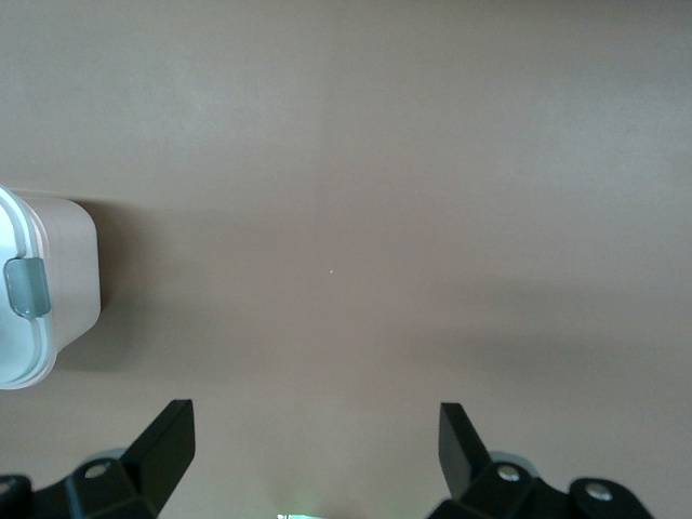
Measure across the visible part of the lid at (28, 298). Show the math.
Actual span: about 19.5 cm
Edge pixels: (28, 213), (28, 385)
Span in pixels = 385 - 213 = 172 px
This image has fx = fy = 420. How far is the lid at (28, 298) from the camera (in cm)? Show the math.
Depth = focal length * actual span / span in pixels = 420 * 19.5 / 172 = 47.6 cm
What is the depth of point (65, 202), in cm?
54.6
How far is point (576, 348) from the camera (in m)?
0.602
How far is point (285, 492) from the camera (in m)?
0.670
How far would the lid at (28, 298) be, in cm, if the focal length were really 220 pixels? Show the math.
Depth = focal length * actual span / span in pixels = 220 * 19.5 / 172 = 24.9 cm
